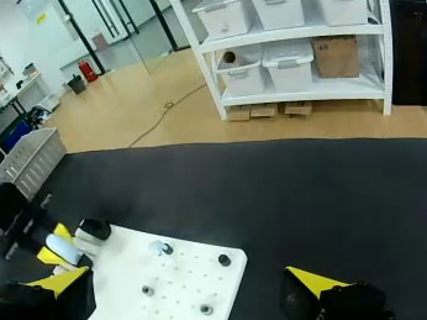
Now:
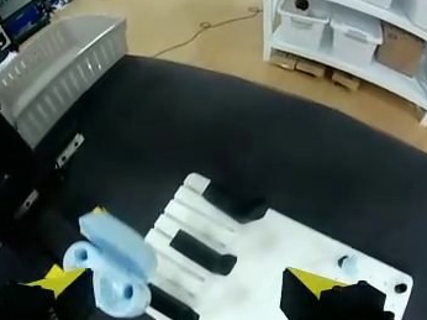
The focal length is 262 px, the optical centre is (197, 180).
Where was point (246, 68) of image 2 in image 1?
[209, 133]
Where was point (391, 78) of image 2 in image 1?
[339, 86]
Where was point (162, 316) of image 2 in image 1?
hidden
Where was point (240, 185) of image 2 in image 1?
[111, 219]
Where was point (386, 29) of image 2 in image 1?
[315, 43]
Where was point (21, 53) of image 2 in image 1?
[1, 167]
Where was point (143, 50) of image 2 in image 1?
[121, 142]
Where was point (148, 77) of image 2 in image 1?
[75, 166]
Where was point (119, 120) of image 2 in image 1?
[56, 199]
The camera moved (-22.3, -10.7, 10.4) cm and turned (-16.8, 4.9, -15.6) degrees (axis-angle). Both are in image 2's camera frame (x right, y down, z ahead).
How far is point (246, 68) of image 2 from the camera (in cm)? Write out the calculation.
Match in image 1: (209, 133)
Lens distortion: too large to triangulate
Estimated depth ~ 155.1 cm
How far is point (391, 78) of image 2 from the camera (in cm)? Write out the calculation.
Match in image 1: (339, 86)
Lens distortion: too large to triangulate
Estimated depth ~ 115.3 cm
